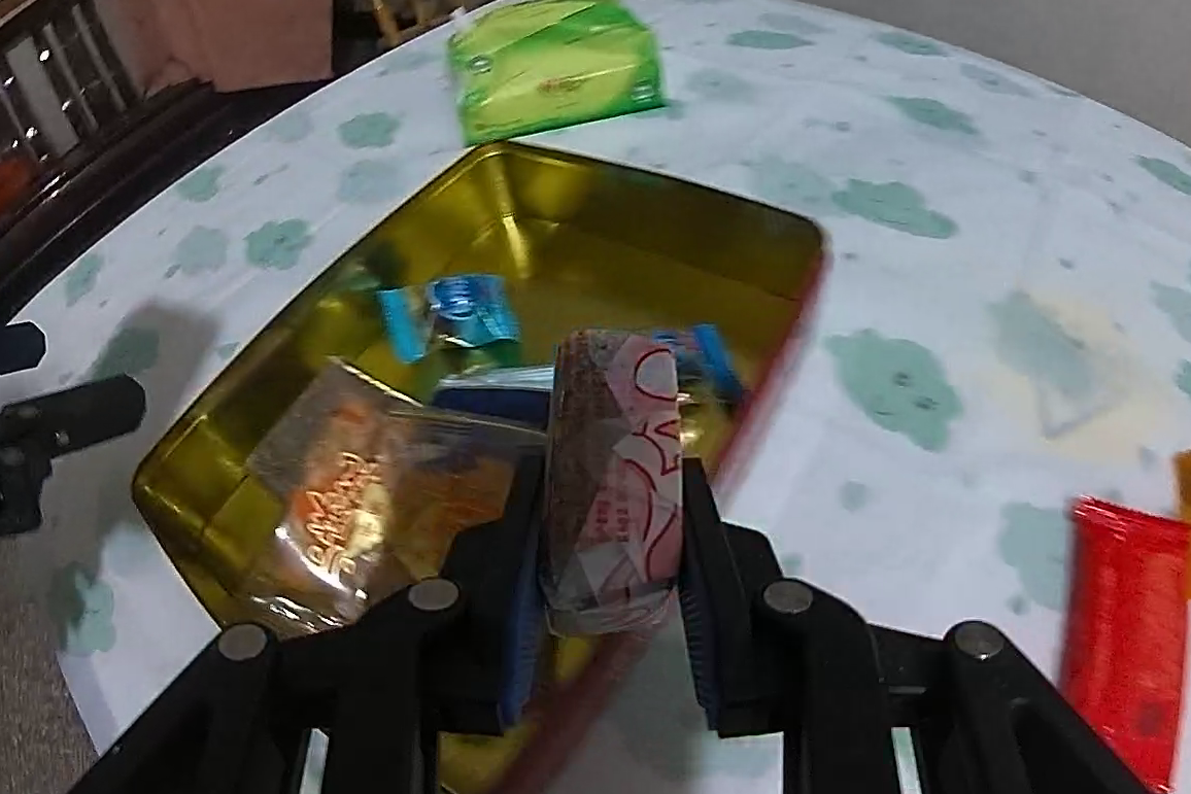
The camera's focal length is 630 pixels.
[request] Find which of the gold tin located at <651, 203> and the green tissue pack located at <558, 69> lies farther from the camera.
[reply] Of the gold tin located at <651, 203> and the green tissue pack located at <558, 69>, the camera is farther from the green tissue pack.
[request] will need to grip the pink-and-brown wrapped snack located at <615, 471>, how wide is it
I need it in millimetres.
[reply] The pink-and-brown wrapped snack located at <615, 471> measures 23 millimetres across.
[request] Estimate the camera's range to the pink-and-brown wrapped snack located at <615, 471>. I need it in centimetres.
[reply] The distance from the camera to the pink-and-brown wrapped snack located at <615, 471> is 10.1 centimetres.
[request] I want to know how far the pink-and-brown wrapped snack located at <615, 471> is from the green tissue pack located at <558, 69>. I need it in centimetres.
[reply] The distance separating the pink-and-brown wrapped snack located at <615, 471> and the green tissue pack located at <558, 69> is roughly 32.4 centimetres.
